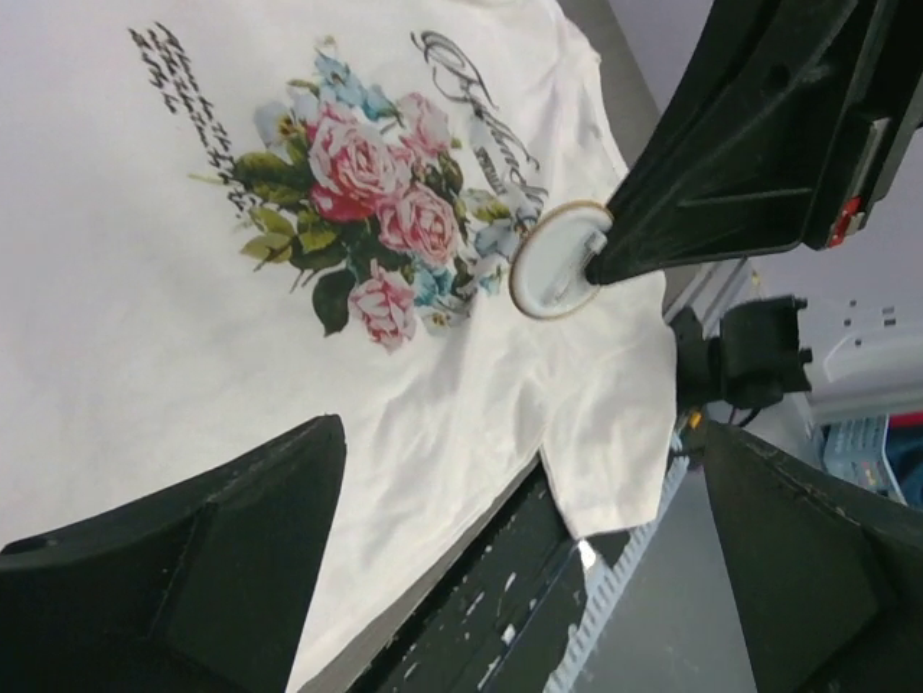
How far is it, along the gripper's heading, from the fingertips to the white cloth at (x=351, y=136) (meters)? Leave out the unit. 0.293
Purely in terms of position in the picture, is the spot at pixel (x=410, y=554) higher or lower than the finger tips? lower
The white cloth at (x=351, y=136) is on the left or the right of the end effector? left
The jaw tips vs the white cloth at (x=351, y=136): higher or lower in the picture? lower
